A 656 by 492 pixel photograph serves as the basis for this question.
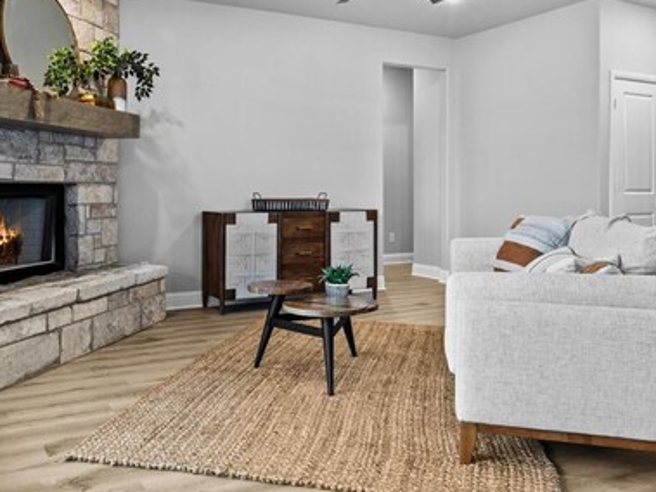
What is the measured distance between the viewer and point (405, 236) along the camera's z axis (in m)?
8.77

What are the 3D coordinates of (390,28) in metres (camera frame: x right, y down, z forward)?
(0.60, -2.14, 6.38)

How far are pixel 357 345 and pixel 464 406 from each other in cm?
184

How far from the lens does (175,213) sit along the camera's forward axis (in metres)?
5.35

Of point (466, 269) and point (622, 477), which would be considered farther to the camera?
point (466, 269)

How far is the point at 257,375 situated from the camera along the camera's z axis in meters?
3.46

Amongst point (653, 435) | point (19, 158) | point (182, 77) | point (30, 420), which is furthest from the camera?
point (182, 77)

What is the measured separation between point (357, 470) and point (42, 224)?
2.95 m

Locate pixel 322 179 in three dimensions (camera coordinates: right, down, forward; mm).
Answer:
(-57, -632, 6158)

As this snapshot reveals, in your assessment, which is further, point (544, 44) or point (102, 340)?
point (544, 44)

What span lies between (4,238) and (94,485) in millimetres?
2310

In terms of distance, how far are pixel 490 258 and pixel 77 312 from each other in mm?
2439

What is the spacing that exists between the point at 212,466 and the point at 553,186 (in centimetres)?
456

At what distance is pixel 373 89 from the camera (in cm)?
637

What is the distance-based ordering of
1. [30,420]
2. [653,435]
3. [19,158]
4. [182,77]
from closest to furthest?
[653,435] → [30,420] → [19,158] → [182,77]

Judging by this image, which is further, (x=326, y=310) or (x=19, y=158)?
(x=19, y=158)

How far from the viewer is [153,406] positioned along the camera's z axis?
290cm

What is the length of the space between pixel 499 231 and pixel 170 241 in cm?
320

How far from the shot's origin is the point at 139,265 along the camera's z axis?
472cm

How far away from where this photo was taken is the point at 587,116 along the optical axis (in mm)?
5631

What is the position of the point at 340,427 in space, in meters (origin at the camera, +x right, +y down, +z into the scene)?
(0.04, 0.74, 2.74)

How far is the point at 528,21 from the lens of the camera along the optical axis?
6078mm

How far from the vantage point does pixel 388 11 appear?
5757 mm
